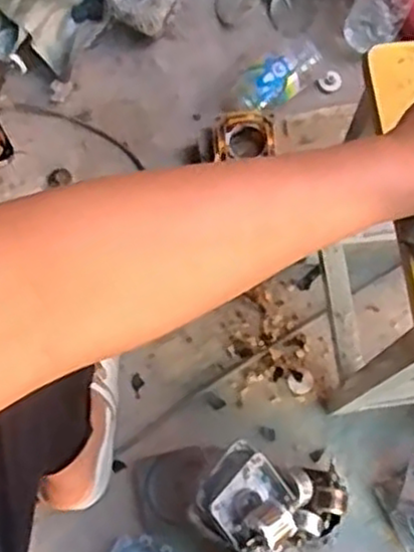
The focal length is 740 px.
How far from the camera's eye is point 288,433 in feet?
2.89

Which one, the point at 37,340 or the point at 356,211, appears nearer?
the point at 37,340

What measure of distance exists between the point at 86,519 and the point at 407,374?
1.314 feet

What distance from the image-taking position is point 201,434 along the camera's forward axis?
2.924 feet

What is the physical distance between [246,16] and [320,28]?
10.2 centimetres

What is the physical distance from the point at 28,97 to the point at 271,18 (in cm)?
34.4

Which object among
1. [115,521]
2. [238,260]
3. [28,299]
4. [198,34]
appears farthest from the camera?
[198,34]

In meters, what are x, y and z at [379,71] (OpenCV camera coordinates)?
(0.122, -0.144, 0.515)

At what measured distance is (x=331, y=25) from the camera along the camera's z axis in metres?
1.00

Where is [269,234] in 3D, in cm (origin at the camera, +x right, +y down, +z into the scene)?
(2.9, -1.9, 33.8)

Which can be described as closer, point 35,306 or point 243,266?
point 35,306

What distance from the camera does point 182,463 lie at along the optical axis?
849 mm

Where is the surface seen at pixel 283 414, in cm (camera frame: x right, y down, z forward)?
(9.4, 16.8, 88.8)

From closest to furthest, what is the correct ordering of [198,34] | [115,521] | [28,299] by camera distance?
1. [28,299]
2. [115,521]
3. [198,34]

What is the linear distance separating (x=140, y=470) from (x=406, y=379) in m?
0.32

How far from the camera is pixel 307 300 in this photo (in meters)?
0.92

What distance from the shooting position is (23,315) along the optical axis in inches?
11.56

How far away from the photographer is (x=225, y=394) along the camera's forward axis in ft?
2.94

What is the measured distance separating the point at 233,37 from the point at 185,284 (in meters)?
0.75

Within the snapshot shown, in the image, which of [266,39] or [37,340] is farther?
[266,39]

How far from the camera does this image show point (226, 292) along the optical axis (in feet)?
1.14

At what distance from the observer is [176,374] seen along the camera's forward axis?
2.985 ft

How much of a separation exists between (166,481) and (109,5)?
0.60m
